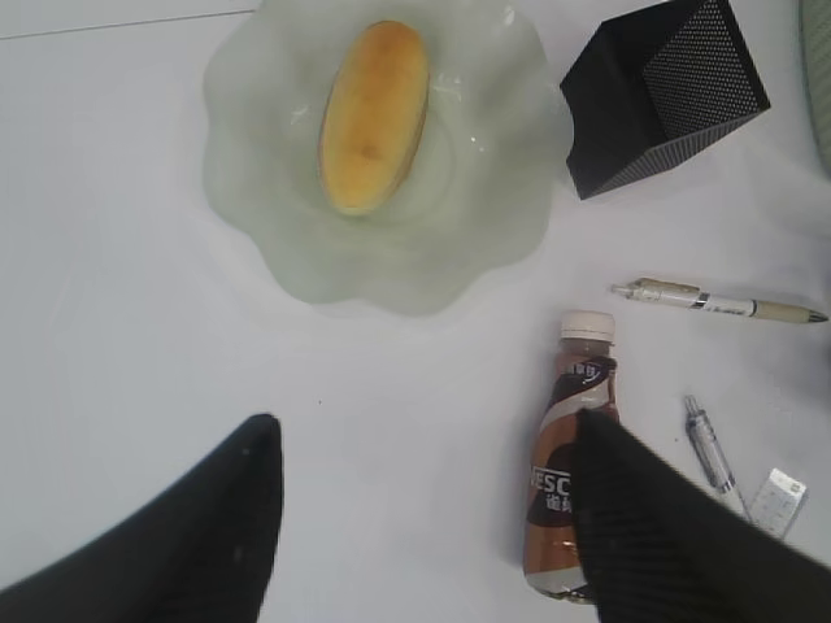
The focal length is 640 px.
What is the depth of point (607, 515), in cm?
10.1
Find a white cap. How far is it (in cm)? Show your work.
Pixel: (584, 325)
Opposite edges: (563, 323), (614, 328)
Span in the image = √((614 − 563)² + (328 − 323)²) = 51 px
True span ≈ 3.0 cm
Distance from the camera = focal length × true span / span in the image = 640 × 3.0 / 51 = 37.6 cm
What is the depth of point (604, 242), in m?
0.433
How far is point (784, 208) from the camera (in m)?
0.444
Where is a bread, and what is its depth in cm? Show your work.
Pixel: (373, 122)
Opposite edges: (327, 109), (422, 128)
Span in the image = √((422 − 327)² + (128 − 109)²) = 97 px
True span ≈ 5.7 cm
Distance from the camera = focal length × true span / span in the image = 640 × 5.7 / 97 = 37.6 cm
